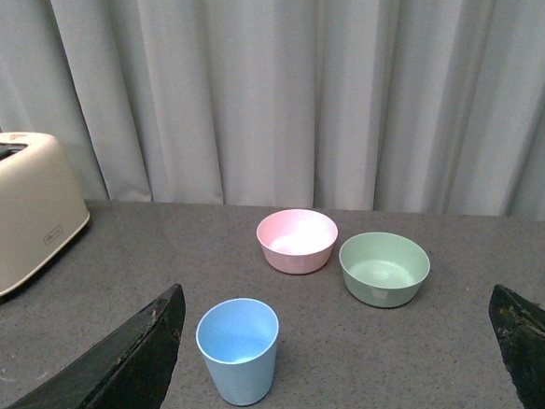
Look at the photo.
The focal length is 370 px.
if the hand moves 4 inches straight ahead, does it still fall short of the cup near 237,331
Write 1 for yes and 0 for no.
1

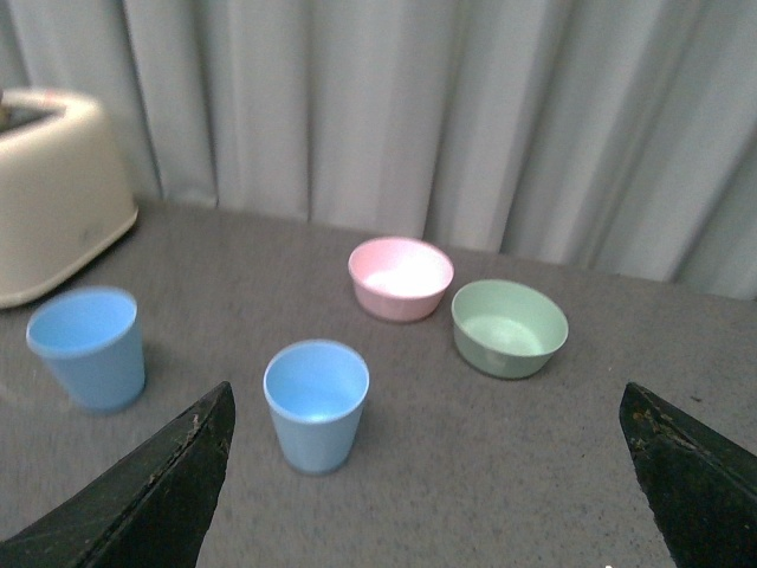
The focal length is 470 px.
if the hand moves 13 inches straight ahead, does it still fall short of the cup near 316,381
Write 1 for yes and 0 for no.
0

